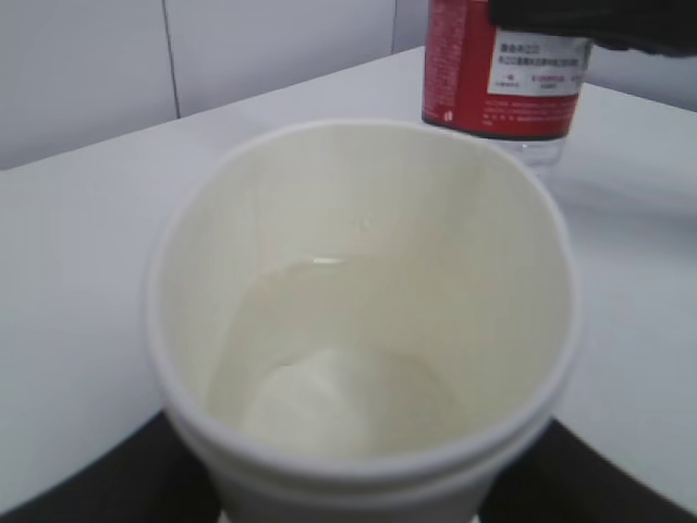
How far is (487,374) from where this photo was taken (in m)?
0.110

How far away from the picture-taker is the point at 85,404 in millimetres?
191

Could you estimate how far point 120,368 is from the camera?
206 mm

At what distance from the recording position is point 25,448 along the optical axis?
17.5cm

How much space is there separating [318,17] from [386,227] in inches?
17.13

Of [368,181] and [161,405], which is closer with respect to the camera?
[368,181]

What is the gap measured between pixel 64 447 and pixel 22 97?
23.9 cm

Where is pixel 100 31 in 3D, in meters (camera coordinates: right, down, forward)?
(-0.159, -0.136, 0.347)

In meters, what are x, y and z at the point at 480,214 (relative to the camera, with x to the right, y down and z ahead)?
(0.028, -0.006, 0.113)

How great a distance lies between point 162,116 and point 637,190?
34.9cm

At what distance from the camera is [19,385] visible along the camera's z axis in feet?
0.641

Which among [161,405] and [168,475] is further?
[161,405]

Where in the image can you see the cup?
[365, 328]

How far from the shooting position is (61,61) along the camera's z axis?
33.5 centimetres

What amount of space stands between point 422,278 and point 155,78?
1.092 feet

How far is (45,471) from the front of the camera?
16.9 cm

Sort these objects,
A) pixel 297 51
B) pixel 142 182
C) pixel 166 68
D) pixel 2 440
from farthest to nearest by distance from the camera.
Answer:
pixel 297 51 > pixel 166 68 > pixel 142 182 > pixel 2 440

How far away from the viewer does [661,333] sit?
25.0cm
